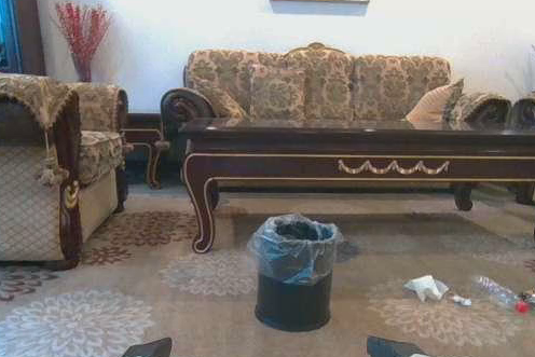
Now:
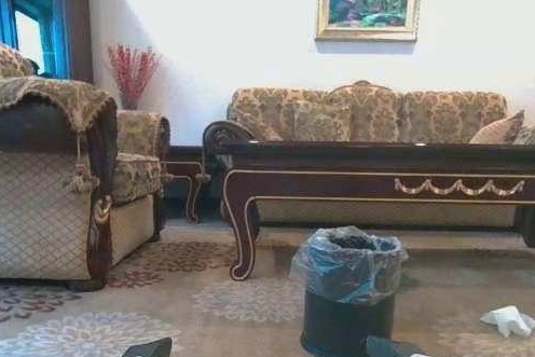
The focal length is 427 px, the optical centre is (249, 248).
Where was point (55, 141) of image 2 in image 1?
[24, 137]
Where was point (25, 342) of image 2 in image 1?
[14, 324]
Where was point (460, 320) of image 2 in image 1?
[388, 287]
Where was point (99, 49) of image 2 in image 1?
[46, 5]
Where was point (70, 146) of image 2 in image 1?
[38, 140]
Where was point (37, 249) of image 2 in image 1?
[11, 235]
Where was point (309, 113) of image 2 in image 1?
[264, 78]
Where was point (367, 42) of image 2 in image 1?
[321, 3]
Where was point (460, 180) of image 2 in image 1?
[395, 161]
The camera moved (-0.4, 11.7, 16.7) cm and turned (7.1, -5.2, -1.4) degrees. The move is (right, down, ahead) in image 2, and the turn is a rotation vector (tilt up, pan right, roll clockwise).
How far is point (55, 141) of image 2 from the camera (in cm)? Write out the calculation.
Same point in image 1: (24, 137)
Lens distortion: small
With the camera's turn undone = (24, 137) rotated by (-7.1, 5.2, 1.4) degrees = (78, 191)
Parallax in y = 191 - 141 = 50 px
Pixels from centre = 191 - 248 = -57 px
Depth = (focal length * move down - pixels from centre * move ahead) / parallax = (427 * 11.7 - (-57) * 16.7) / 50 = (4995.9 - (-951.9)) / 50 = 5947.8 / 50 = 119.0 cm
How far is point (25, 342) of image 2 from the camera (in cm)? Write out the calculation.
Same point in image 1: (14, 324)
Lens distortion: small
With the camera's turn undone = (14, 324) rotated by (-7.1, 5.2, 1.4) degrees = (54, 370)
Parallax in x = 54 - 25 = 29 px
Pixels from centre = 54 - 249 = -195 px
Depth = (focal length * move right - pixels from centre * move ahead) / parallax = (427 * (-0.4) - (-195) * 16.7) / 29 = (-170.8 - (-3256.5)) / 29 = 3085.7 / 29 = 106.4 cm
